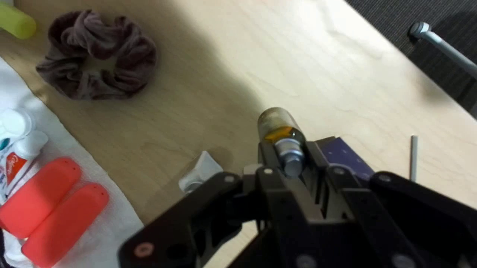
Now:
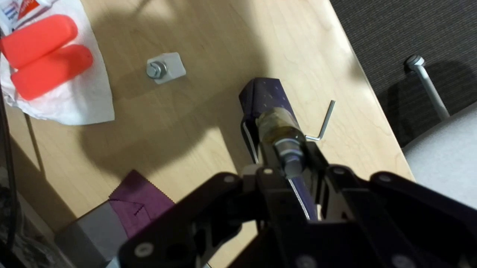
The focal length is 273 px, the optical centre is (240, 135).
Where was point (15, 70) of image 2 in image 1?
[25, 239]
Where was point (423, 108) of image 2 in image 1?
[446, 71]
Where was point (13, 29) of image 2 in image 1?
[6, 193]
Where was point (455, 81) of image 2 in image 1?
[468, 32]
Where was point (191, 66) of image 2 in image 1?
[226, 159]
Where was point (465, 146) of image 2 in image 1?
out of view
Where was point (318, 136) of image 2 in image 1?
hidden
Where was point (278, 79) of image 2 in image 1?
[339, 138]
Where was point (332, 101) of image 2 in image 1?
[413, 137]
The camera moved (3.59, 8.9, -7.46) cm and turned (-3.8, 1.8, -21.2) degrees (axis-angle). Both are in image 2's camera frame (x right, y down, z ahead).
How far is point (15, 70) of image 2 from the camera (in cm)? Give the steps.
In image 1: (25, 239)
Lens distortion: small
Corrected for the turn = (25, 239) rotated by (3.8, -1.8, 21.2) degrees = (-7, 135)
Disparity in y = 135 − 70 = 65 px
Pixels from centre = 135 − 135 = 0 px
Depth = (focal length × move down − pixels from centre × move ahead) ÷ disparity = (273 × 8.9 − 0 × (-7.46)) ÷ 65 = (2429.7 − 0) ÷ 65 = 2429.7 ÷ 65 = 37.4 cm
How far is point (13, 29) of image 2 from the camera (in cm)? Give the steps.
In image 1: (6, 193)
Lens distortion: small
Corrected for the turn = (6, 193) rotated by (3.8, -1.8, 21.2) degrees = (-11, 84)
Disparity in y = 84 − 29 = 55 px
Pixels from centre = 84 − 135 = -51 px
Depth = (focal length × move down − pixels from centre × move ahead) ÷ disparity = (273 × 8.9 − (-51) × (-7.46)) ÷ 55 = (2429.7 − 380.46) ÷ 55 = 2049.24 ÷ 55 = 37.3 cm
